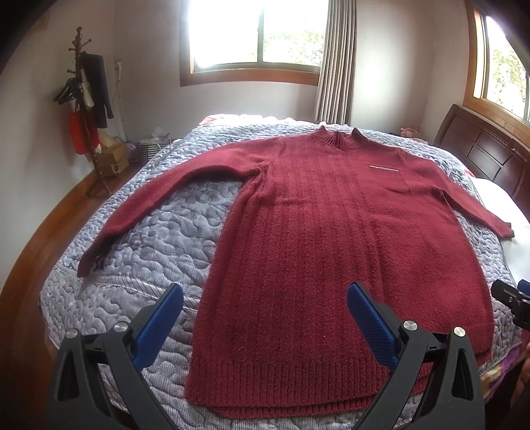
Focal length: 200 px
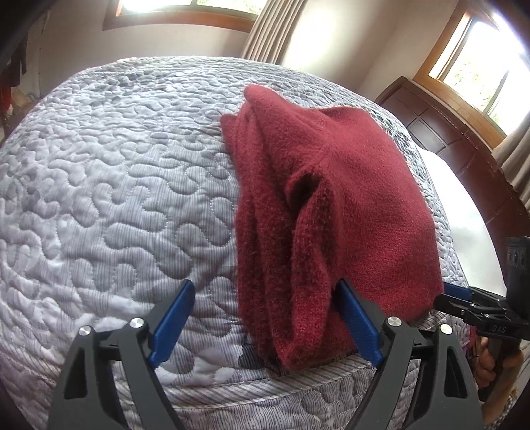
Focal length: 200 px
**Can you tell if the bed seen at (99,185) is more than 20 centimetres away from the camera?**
Nope.

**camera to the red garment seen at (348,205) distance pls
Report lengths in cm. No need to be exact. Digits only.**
13

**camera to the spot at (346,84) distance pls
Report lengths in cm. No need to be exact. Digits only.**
161

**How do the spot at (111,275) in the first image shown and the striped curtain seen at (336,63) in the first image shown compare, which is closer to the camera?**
spot at (111,275) in the first image shown

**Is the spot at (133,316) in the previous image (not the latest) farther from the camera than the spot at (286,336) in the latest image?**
Yep.

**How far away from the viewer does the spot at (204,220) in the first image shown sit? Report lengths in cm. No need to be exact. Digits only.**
28

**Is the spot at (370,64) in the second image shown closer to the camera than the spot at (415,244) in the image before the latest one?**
Nope.

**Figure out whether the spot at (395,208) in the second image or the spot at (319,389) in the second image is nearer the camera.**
spot at (319,389) in the second image

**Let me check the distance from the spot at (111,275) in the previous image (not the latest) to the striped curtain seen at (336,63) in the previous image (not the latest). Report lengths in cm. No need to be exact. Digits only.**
202

